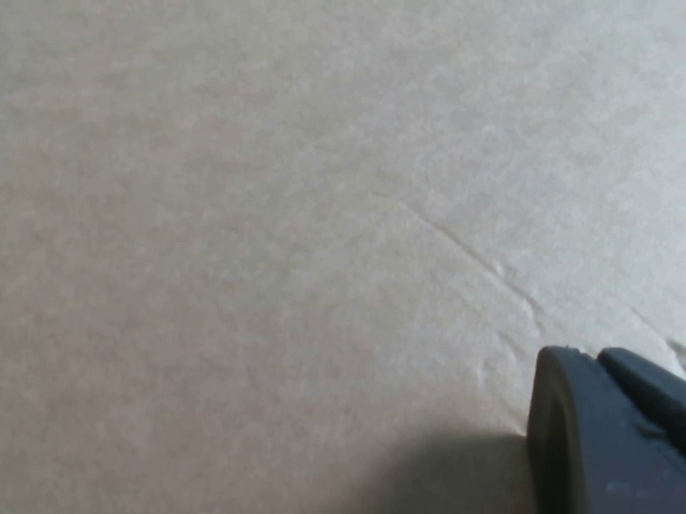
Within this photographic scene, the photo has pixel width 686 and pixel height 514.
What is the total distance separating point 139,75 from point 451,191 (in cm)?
8.3

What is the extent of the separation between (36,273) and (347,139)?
78mm

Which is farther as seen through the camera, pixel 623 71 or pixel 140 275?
pixel 623 71

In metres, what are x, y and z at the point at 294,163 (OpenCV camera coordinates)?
(-0.010, -0.025, 0.156)

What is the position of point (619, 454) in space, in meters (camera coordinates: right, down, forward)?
(0.036, 0.024, 0.084)

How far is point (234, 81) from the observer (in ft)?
0.554

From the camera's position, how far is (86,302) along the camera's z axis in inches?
5.11

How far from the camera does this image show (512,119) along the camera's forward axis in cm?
17.5

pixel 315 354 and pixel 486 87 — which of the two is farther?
pixel 486 87

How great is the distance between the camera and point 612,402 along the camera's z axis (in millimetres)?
97

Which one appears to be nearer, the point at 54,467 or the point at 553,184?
the point at 54,467

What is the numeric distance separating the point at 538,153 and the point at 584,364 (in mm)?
73

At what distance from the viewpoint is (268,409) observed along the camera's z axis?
0.403 ft

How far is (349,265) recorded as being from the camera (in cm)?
14.3

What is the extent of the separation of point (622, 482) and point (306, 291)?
2.95 inches

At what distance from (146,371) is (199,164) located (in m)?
0.053

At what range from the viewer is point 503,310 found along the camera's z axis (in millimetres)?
142

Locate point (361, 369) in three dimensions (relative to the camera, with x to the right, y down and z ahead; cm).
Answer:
(0.5, 2.1, 13.0)

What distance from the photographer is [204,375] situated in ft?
0.409

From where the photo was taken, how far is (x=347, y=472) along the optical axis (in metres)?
0.119
